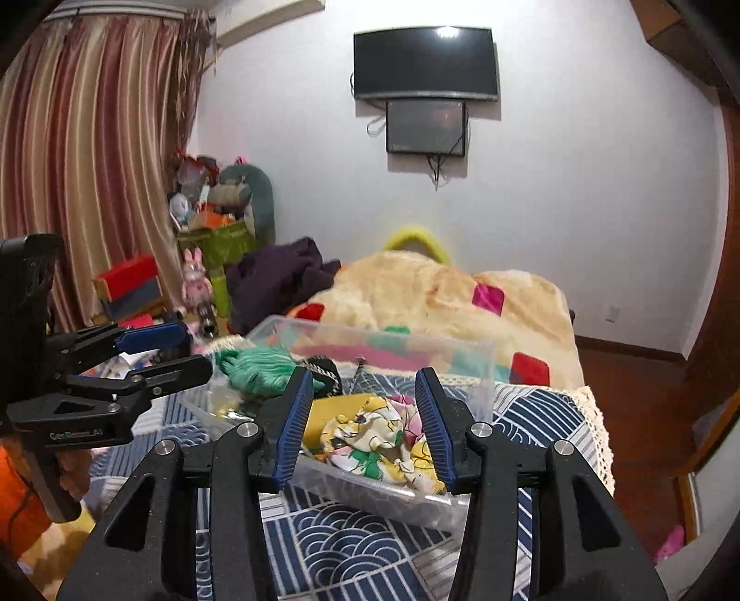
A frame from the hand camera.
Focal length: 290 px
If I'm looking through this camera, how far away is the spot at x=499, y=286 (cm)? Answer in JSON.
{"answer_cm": 70.0}
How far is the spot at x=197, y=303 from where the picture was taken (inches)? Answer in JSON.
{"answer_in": 39.6}
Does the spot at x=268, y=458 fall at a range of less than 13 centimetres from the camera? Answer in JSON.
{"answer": true}
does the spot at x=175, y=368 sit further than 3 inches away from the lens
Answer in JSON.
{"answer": true}
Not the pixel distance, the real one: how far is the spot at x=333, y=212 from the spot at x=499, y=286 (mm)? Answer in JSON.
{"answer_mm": 1168}
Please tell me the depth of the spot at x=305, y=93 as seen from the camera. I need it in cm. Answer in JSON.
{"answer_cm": 131.8}
